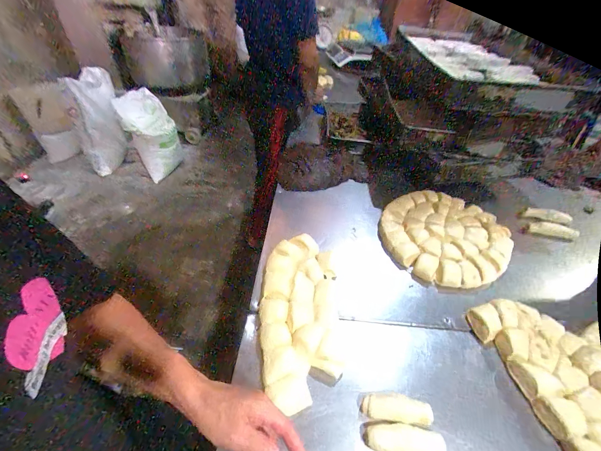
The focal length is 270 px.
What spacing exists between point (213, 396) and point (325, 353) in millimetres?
221

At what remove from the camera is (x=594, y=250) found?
0.68 meters

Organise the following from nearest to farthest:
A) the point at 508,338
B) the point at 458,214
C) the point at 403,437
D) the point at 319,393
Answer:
the point at 403,437 → the point at 319,393 → the point at 508,338 → the point at 458,214

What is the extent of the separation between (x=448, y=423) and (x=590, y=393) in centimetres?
23.7

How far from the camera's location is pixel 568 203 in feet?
2.87

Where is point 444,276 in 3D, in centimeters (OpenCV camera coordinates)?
(32.1, 11.4, 59.8)

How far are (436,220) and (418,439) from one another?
50.2 cm

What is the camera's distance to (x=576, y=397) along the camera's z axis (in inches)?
16.84

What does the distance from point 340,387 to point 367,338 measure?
0.355 feet

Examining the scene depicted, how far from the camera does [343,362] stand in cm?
47.6

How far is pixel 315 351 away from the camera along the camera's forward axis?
0.48 m

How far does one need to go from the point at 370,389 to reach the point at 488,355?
0.24m

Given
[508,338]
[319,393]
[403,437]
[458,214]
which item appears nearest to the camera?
[403,437]

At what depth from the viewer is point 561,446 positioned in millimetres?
398

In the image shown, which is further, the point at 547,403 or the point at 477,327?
the point at 477,327

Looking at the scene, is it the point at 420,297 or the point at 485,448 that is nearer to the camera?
the point at 485,448

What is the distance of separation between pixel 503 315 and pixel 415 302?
0.530 feet

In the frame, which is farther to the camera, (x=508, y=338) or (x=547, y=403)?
(x=508, y=338)

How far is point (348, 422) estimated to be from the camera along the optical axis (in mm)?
416

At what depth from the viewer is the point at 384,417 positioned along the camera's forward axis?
0.41m

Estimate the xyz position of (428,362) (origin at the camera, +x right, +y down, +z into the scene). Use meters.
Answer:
(0.234, 0.250, 0.491)

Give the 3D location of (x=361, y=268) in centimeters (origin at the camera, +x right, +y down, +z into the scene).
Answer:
(14.8, 10.7, 65.4)

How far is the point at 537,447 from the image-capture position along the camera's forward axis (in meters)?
0.40
